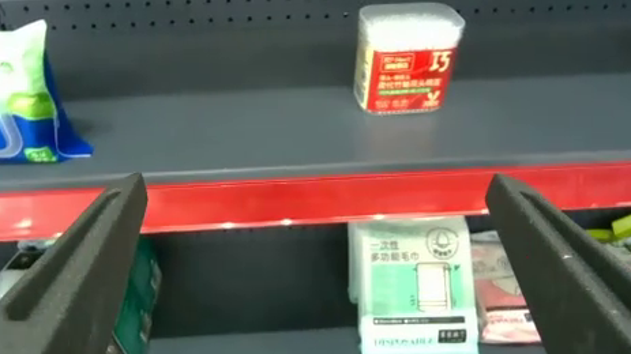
Query: How far off is point x=484, y=136 from whoever took this picture?
1) 78.5 centimetres
2) 20.6 centimetres
3) 10.6 centimetres
4) 40.2 centimetres
Result: 4
Query: camera to point x=68, y=157 distance pls
1) 63.4 centimetres
2) 36.6 centimetres
3) 21.1 centimetres
Result: 2
Query: How far is it from point x=68, y=157 over to point x=165, y=252?
1) 24.9 centimetres
2) 42.5 centimetres
Result: 2
Query: How far back from the lens is point x=165, y=252?
1) 221.1 centimetres
2) 129.7 centimetres
3) 76.1 centimetres
4) 377.0 centimetres
Result: 3
